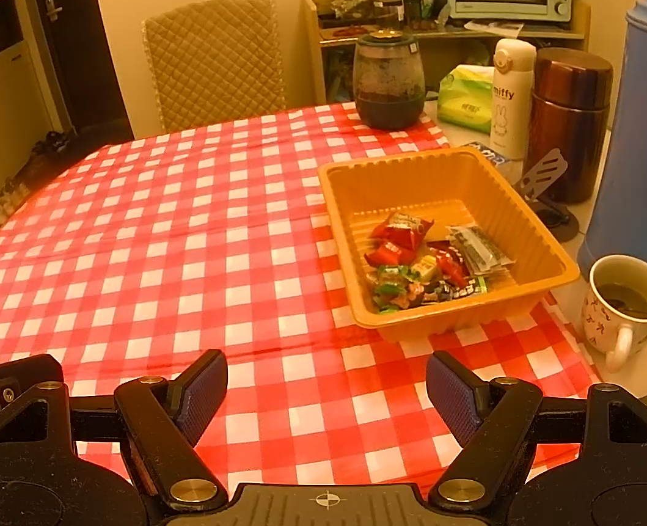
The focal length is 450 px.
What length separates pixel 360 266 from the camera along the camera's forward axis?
0.472 metres

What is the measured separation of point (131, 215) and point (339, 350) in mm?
410

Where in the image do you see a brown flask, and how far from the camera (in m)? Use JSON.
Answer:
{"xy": [569, 120], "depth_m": 0.496}

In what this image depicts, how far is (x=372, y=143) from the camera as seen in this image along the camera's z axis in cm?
73.3

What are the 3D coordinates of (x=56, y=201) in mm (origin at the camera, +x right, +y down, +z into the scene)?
(-480, -106, 717)

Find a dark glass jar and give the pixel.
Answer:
(386,80)

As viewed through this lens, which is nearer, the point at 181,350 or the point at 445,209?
the point at 181,350

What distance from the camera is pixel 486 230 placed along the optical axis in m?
0.527

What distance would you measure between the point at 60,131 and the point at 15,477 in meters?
3.662

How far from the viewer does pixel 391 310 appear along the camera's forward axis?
43.2 centimetres

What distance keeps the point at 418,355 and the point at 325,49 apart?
1042 mm

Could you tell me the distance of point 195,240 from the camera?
580mm

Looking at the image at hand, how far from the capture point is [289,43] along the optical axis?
1489 mm

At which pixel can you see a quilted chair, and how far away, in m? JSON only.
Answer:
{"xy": [212, 62], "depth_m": 1.308}

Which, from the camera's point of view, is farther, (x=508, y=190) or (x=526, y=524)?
(x=508, y=190)

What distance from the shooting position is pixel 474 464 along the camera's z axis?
6.5 cm

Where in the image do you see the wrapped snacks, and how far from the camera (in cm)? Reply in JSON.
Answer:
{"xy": [426, 263], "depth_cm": 48.2}

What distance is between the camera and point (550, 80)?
0.491 m

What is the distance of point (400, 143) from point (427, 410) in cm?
48.6

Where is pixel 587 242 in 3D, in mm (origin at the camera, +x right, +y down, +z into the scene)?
(298, -22, 455)

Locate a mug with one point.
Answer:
[618,309]

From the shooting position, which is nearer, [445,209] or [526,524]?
[526,524]
